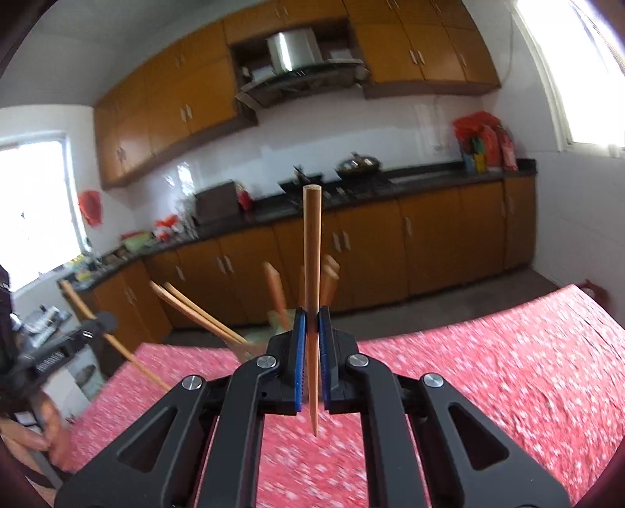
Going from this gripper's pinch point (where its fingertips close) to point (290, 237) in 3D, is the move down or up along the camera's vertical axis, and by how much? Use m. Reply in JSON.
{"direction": "up", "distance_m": 0.135}

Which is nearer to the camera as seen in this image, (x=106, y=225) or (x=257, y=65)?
(x=257, y=65)

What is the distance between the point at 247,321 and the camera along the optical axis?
1.673 meters

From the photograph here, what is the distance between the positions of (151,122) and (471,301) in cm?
273.9

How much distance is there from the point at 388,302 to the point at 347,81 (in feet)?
5.353

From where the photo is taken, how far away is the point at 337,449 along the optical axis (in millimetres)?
242

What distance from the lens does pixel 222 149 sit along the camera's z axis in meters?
1.841

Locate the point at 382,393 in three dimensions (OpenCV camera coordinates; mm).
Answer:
(21, 41, 61)

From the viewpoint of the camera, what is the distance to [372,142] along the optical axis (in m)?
1.725

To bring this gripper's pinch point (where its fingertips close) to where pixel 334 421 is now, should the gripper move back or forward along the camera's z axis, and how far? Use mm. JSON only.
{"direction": "forward", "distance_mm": 160}

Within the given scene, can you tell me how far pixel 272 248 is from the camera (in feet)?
4.799

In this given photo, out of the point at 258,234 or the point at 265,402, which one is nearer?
the point at 265,402

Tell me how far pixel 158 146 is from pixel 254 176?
86.8 centimetres

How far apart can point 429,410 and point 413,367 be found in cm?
35.9

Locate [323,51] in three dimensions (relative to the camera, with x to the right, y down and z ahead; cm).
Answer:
(9.6, -168.9, 148.9)

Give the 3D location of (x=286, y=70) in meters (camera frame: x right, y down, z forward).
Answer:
(-0.157, -1.143, 1.176)

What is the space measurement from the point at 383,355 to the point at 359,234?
1.048 metres

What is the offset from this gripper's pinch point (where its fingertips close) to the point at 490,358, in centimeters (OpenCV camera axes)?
(30.3, 14.2, 17.0)

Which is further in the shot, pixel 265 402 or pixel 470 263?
pixel 470 263

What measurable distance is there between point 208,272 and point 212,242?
226 mm

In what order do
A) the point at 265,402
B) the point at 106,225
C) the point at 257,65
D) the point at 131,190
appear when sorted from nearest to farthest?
the point at 265,402 < the point at 257,65 < the point at 106,225 < the point at 131,190

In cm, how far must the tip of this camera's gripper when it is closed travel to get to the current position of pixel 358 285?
142.6

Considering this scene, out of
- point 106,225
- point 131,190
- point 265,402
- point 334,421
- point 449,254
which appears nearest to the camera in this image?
point 265,402

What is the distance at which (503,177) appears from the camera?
116.6 cm

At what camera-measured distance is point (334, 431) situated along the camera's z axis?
0.273m

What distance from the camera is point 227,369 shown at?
0.441m

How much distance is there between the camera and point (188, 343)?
160.2cm
